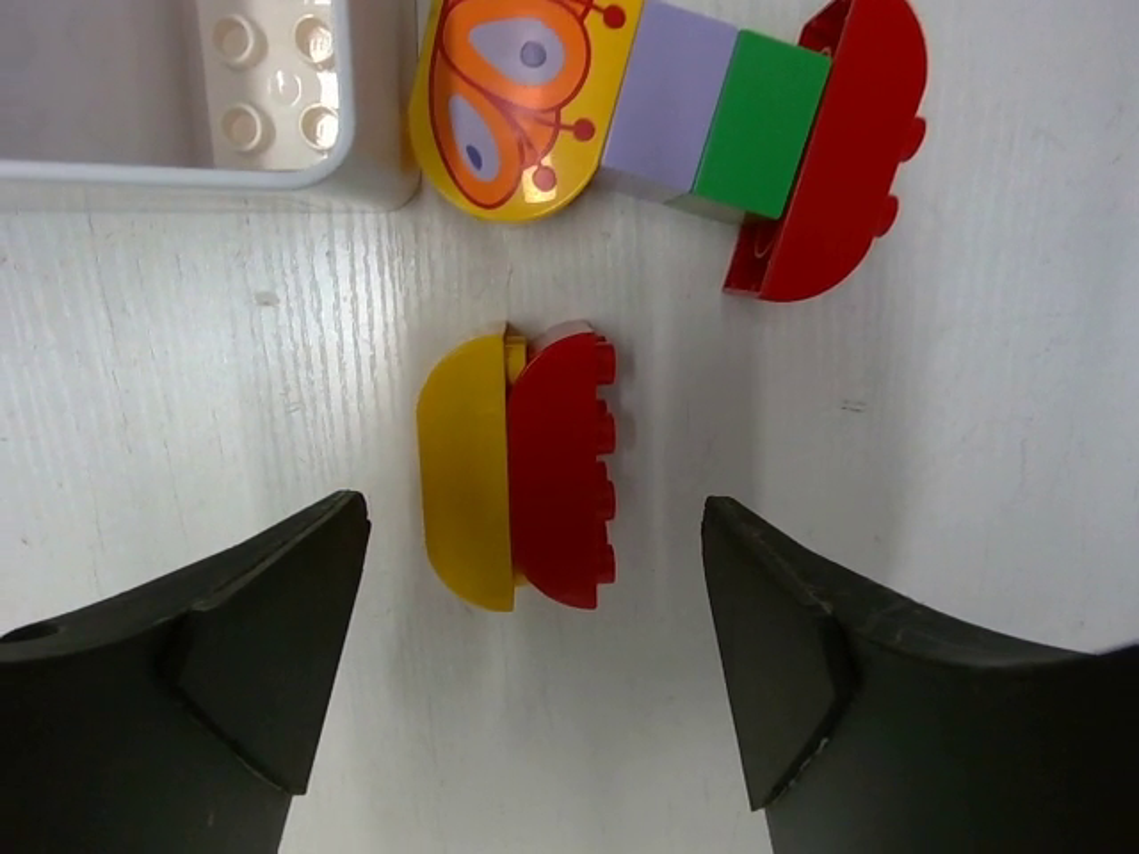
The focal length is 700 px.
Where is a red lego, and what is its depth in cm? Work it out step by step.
Position in the image: (559, 427)
Endpoints: (508, 465), (604, 465)
Size in pixels = 604 - 508 = 96 px
Physical size ≈ 2.1 cm
Depth = focal length · physical size / size in pixels = 700 · 2.1 / 96 = 15.3 cm
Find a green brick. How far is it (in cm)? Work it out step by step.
Position in the image: (776, 80)
Endpoints: (736, 209), (786, 44)
Size in pixels = √((786 - 736)² + (209 - 44)²) = 172 px
Physical size ≈ 3.2 cm
Depth = focal length · physical size / size in pixels = 700 · 3.2 / 172 = 13.0 cm
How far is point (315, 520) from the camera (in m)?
0.126
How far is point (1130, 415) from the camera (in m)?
0.186
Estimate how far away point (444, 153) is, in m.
0.136
